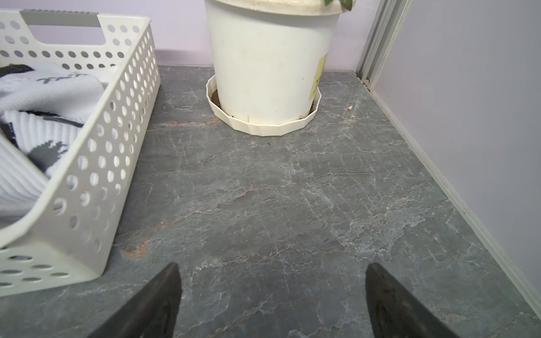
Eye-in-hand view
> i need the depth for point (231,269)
Its depth is about 17.1 cm.
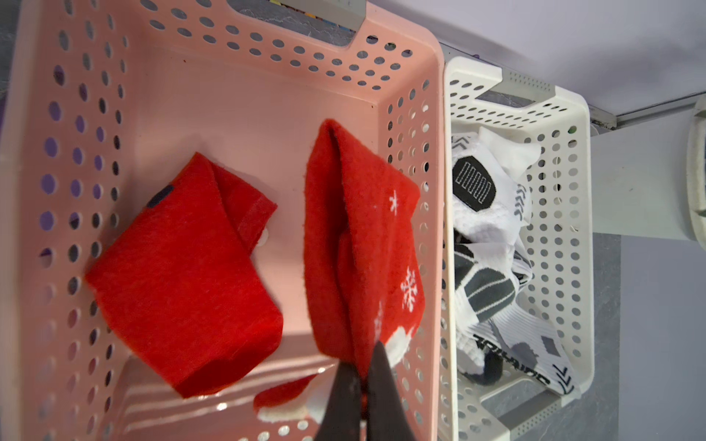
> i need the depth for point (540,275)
Its depth is about 31.1 cm.
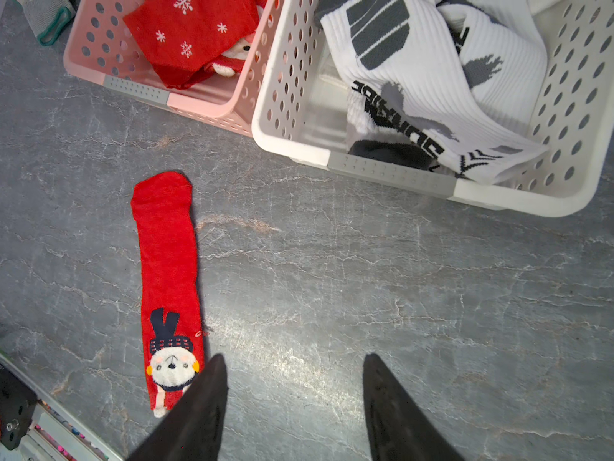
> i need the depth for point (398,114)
Its depth is about 18.6 cm.
